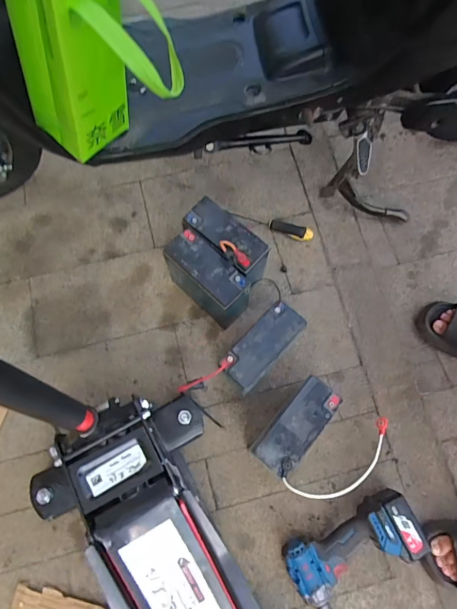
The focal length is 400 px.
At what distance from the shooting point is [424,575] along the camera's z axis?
0.76 m

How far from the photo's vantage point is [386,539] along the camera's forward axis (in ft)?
2.38

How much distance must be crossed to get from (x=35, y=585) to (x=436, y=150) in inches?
52.33

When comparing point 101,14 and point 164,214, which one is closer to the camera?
point 101,14

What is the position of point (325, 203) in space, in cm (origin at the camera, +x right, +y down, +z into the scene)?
(24.3, -25.3, 100.9)

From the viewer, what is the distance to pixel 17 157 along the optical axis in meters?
0.90

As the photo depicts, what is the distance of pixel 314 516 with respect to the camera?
2.611 ft

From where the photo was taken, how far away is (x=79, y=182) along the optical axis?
1.01 m

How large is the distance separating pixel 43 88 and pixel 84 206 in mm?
419

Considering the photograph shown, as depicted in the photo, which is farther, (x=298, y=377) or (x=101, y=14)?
(x=298, y=377)

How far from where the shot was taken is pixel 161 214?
100.1 centimetres

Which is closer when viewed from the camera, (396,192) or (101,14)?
(101,14)

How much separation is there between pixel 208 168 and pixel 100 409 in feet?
2.07

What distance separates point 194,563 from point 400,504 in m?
0.39

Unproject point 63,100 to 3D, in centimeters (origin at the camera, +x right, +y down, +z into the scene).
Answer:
(-24.2, -29.9, 59.2)

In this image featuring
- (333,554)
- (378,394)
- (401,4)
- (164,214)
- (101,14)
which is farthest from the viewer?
(164,214)

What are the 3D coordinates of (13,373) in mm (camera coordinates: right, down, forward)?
(-238, 77, 448)

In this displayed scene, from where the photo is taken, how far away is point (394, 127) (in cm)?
105.6

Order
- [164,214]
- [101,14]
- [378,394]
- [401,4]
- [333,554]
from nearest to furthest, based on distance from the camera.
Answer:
[101,14] < [401,4] < [333,554] < [378,394] < [164,214]

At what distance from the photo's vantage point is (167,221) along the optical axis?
0.96 meters

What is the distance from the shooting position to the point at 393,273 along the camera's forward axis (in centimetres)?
96.1

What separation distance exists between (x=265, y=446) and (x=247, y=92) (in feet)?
2.05

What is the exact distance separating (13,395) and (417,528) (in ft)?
2.34
